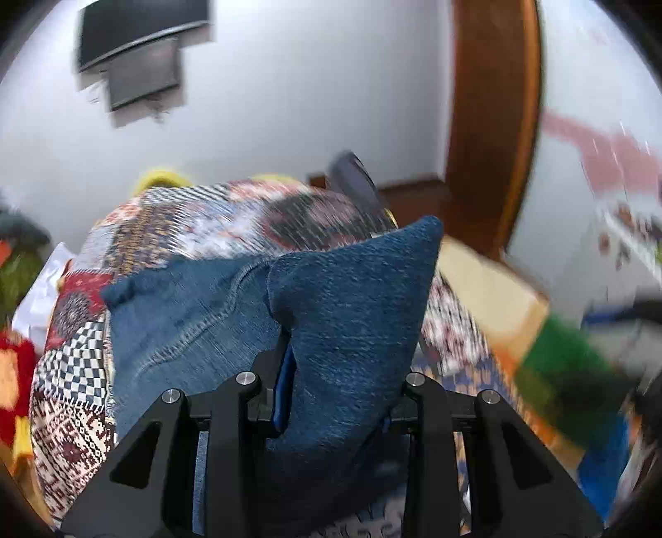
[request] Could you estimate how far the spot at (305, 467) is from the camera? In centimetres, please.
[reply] 6.6 cm.
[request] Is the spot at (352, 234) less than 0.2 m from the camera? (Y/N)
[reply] N.
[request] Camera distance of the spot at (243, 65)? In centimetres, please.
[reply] 95.5 cm.
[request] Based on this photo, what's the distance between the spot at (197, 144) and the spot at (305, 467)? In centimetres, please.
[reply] 144.8 cm.
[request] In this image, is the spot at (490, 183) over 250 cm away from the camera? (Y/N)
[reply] N.
